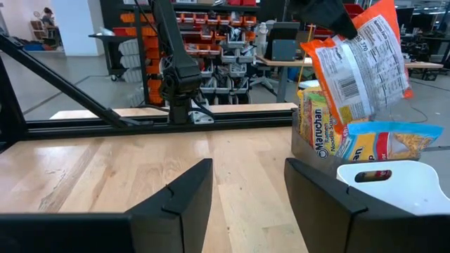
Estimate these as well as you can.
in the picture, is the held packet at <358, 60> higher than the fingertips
Yes.

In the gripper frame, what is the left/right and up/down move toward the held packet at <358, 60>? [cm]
Move 16.9 cm right and 3.4 cm up.

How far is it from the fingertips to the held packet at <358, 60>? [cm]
Looks like 28.4 cm.

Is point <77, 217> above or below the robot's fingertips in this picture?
Point <77, 217> appears below the robot's fingertips in the picture.

